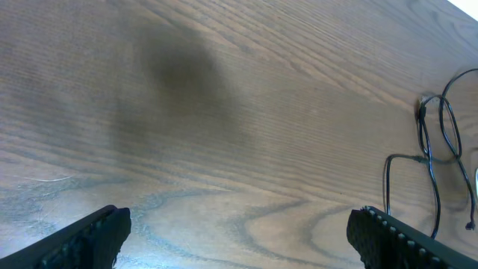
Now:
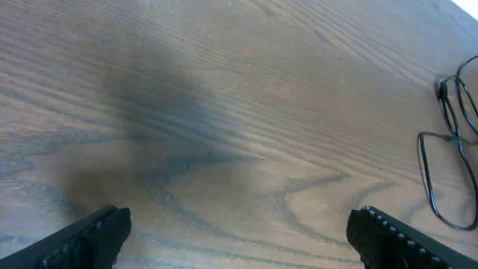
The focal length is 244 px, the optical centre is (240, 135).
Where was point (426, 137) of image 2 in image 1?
[395, 159]
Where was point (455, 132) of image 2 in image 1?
[426, 153]
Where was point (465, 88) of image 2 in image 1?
[449, 106]
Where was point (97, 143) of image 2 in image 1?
[89, 187]
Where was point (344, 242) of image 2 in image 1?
[296, 258]
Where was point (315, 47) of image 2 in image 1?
[290, 80]
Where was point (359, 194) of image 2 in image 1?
[316, 217]
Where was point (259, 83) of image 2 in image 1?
[230, 123]
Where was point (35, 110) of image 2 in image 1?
[41, 165]
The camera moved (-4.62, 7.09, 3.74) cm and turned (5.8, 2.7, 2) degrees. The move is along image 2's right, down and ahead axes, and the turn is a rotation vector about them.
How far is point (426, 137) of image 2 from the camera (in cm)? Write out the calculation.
Match in image 1: (395, 159)
Lens distortion: small
Corrected for the turn = (395, 159) rotated by (-5.8, -2.7, -2) degrees = (382, 178)
Parallax in x = 382 - 426 = -44 px
Pixels from centre = 382 - 240 = 142 px
Depth = (focal length × move right - pixels from centre × move ahead) / parallax = (244 × (-4.62) - 142 × 3.74) / (-44) = (-1127.28 - 531.08) / (-44) = -1658.36 / (-44) = 37.7 cm
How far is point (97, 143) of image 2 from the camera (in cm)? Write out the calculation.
Match in image 1: (89, 187)
Lens distortion: small
Corrected for the turn = (89, 187) rotated by (-5.8, -2.7, -2) degrees = (70, 221)
Parallax in y = 221 - 143 = 78 px
Pixels from centre = 221 - 135 = 86 px
Depth = (focal length × move down - pixels from centre × move ahead) / parallax = (244 × 7.09 - 86 × 3.74) / 78 = (1729.96 - 321.64) / 78 = 1408.32 / 78 = 18.1 cm
